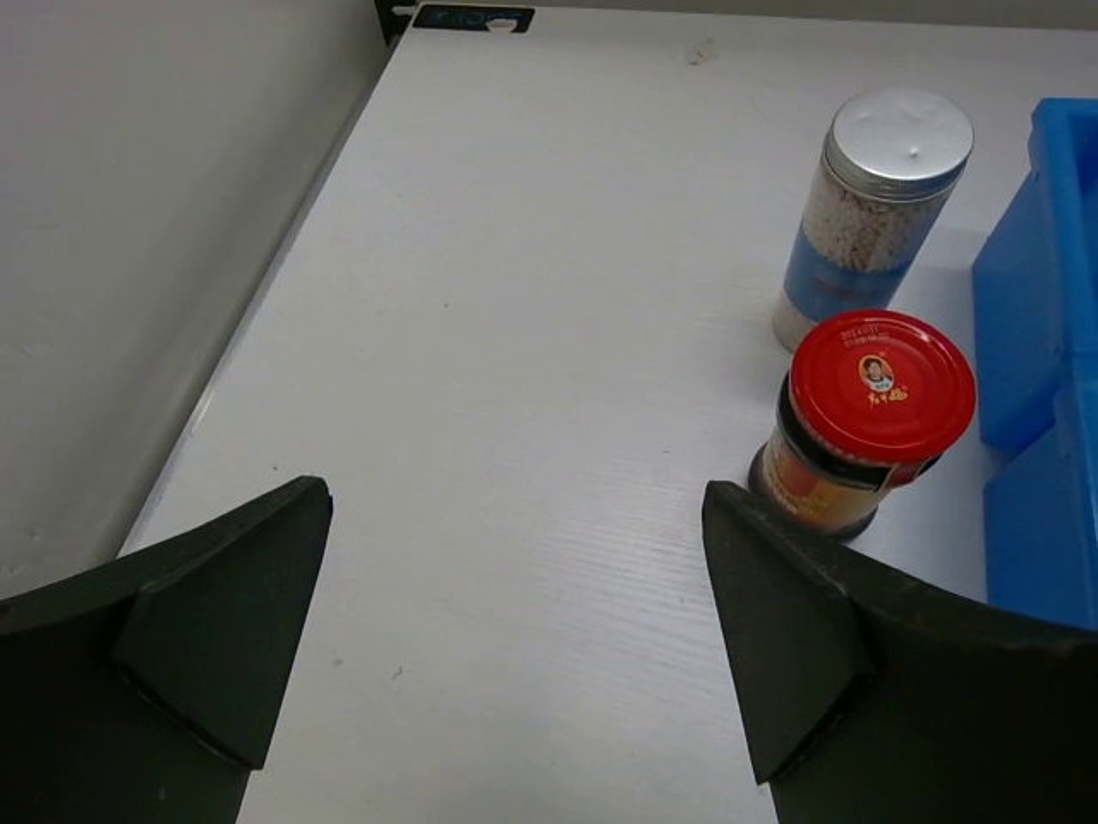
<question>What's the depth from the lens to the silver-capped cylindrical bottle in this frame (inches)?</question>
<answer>11.2 inches.</answer>
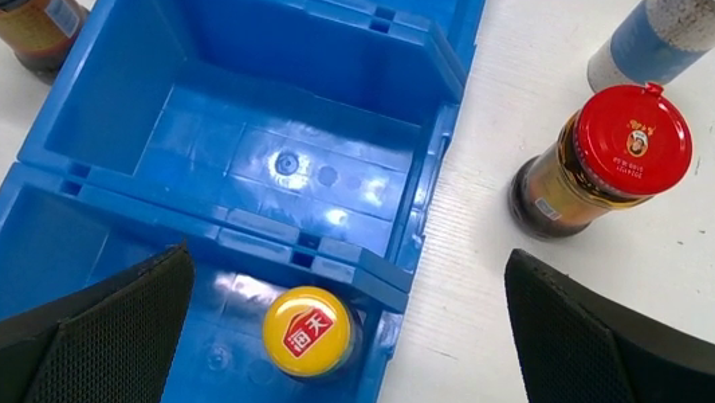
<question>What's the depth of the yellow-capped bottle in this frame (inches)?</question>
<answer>7.7 inches.</answer>
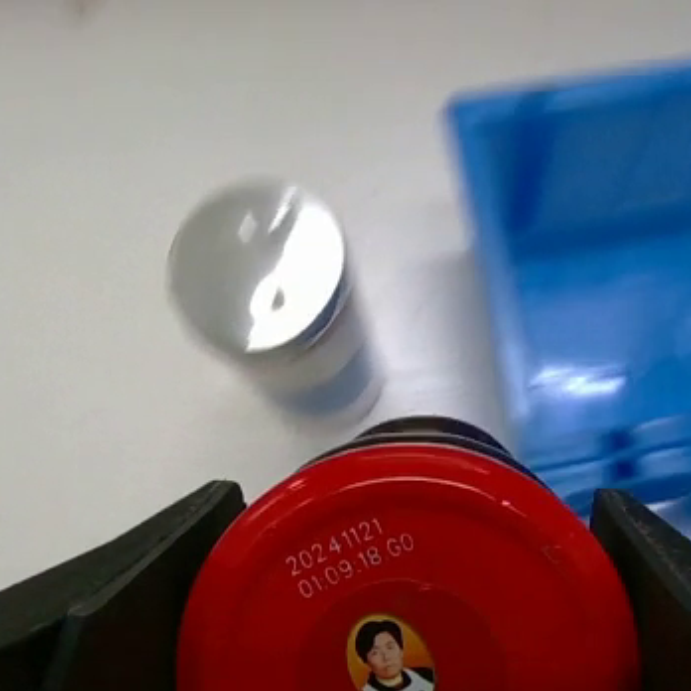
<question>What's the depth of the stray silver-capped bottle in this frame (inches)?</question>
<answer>10.1 inches.</answer>
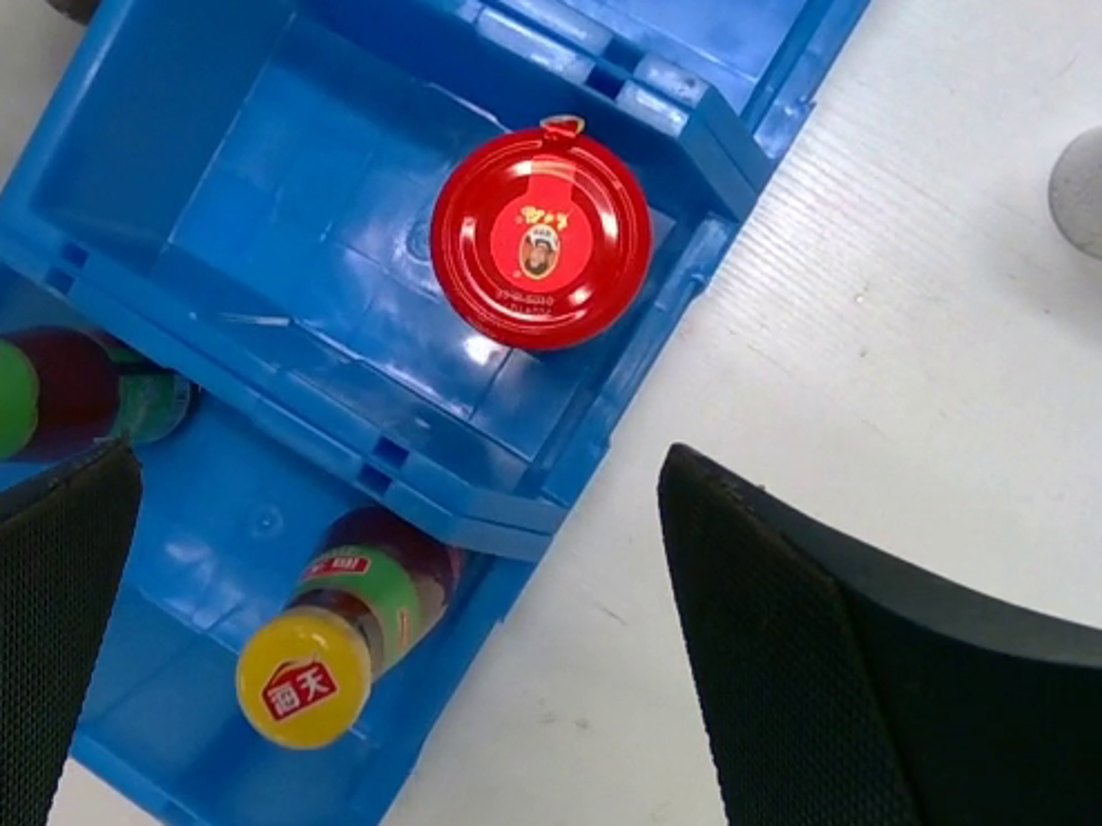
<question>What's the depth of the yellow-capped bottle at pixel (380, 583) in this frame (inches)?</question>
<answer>10.2 inches.</answer>
